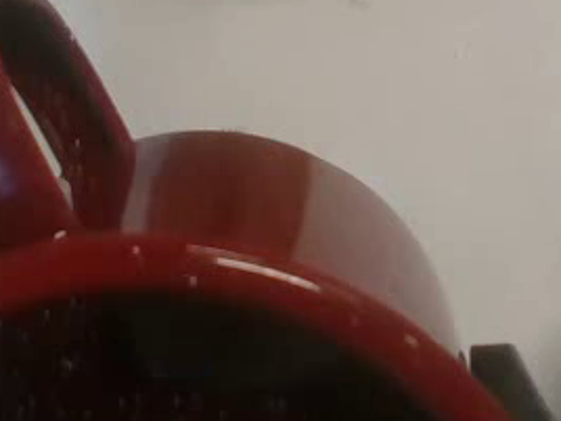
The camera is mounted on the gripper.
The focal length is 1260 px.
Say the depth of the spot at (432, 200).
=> About 16.4 inches
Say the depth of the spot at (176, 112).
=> About 17.3 inches
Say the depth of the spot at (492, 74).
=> About 16.6 inches
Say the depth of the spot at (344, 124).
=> About 16.8 inches
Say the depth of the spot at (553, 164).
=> About 16.2 inches
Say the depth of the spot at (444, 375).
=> About 5.1 inches
